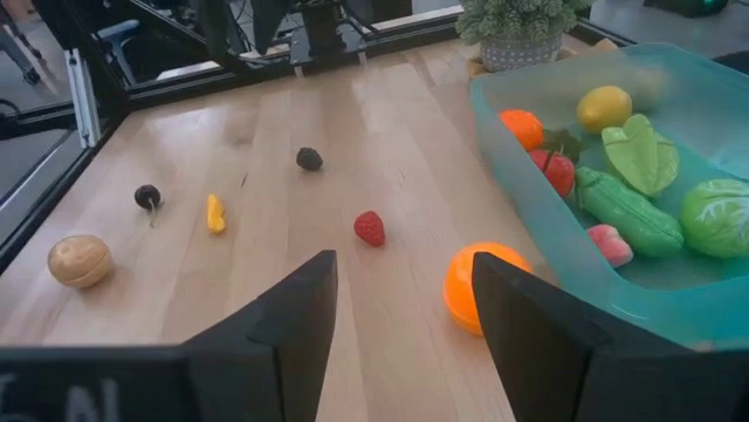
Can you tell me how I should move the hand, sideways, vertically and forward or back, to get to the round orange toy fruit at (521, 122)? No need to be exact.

right: 0.12m / up: 0.01m / forward: 0.25m

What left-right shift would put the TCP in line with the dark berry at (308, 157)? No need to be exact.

left: 0.08m

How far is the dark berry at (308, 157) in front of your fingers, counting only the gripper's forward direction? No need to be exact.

0.29m

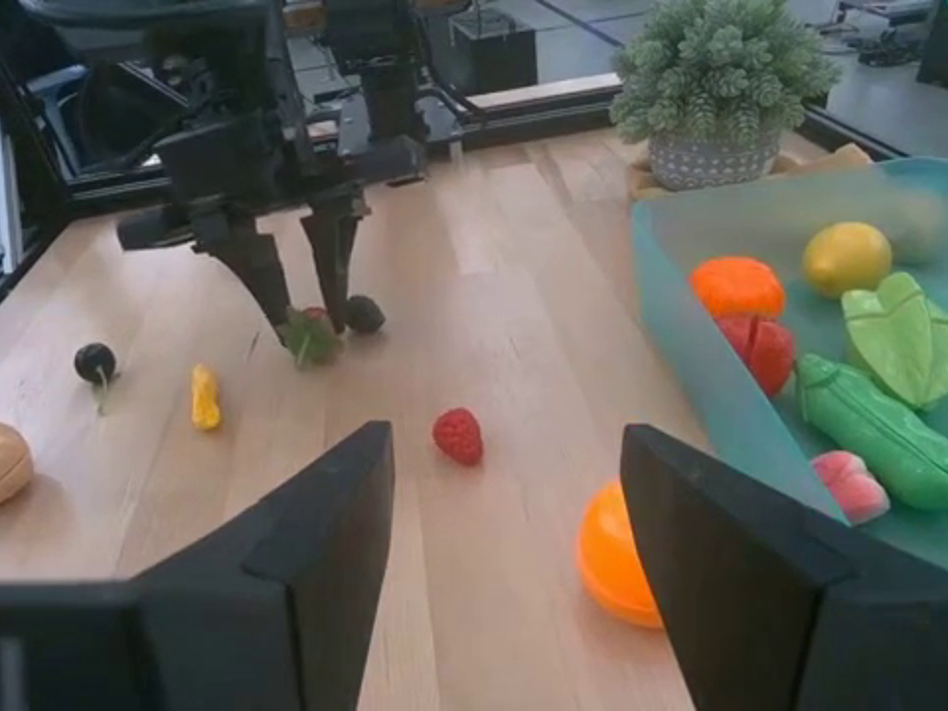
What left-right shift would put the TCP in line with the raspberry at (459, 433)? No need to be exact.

left: 0.01m

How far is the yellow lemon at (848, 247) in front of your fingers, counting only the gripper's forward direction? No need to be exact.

0.26m

